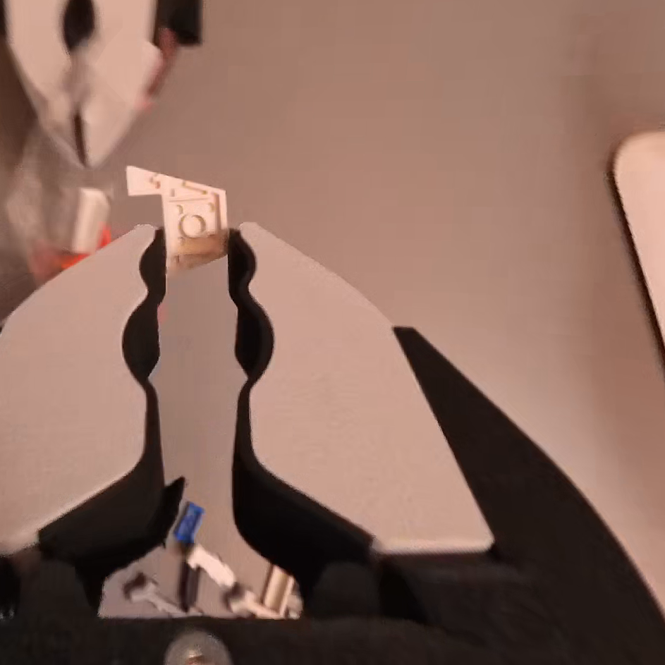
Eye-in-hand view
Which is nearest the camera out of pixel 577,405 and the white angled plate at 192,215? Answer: the white angled plate at 192,215
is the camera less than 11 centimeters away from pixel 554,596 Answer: yes
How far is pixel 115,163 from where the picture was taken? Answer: 28.0 centimeters
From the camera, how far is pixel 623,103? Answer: 38.1 centimeters
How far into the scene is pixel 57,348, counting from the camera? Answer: 8.3 centimeters
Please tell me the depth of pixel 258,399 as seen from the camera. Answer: 8.3 centimeters
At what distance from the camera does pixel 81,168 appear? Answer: 21.6 centimeters
